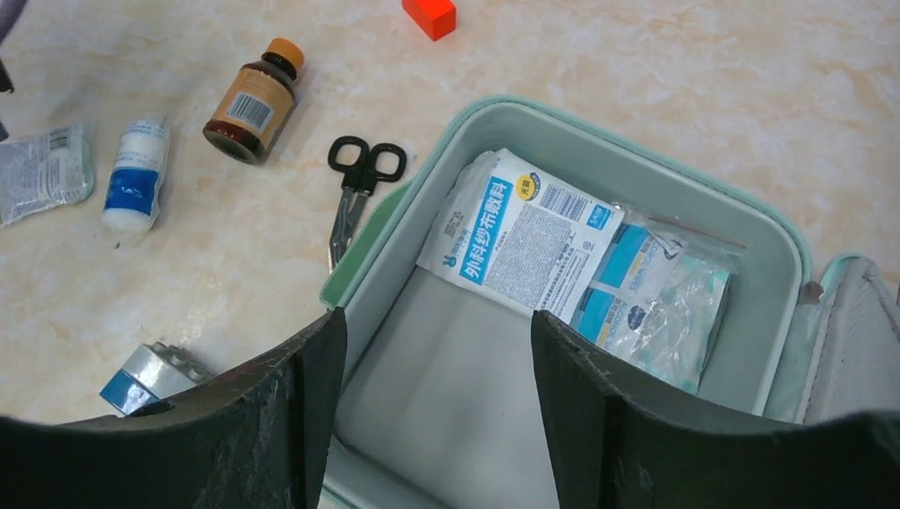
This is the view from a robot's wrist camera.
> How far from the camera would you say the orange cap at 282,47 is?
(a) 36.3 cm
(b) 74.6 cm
(a) 36.3 cm
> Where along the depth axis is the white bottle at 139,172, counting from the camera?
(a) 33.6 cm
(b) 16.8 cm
(a) 33.6 cm
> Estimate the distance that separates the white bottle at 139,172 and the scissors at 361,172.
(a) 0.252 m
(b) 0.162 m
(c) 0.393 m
(b) 0.162 m
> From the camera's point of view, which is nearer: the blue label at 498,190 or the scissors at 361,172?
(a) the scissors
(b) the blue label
(b) the blue label
